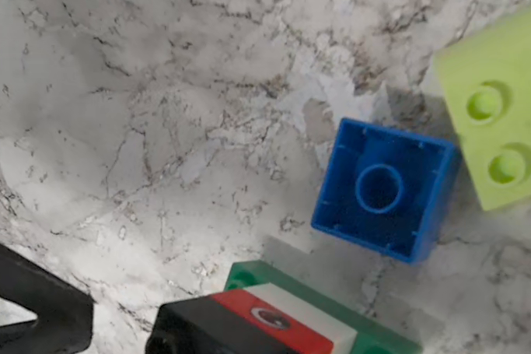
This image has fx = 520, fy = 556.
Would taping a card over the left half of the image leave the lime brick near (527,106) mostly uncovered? yes
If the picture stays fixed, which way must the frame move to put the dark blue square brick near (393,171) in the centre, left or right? right
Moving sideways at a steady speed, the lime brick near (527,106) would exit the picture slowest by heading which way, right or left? left
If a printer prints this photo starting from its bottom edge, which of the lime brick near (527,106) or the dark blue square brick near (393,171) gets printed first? the dark blue square brick
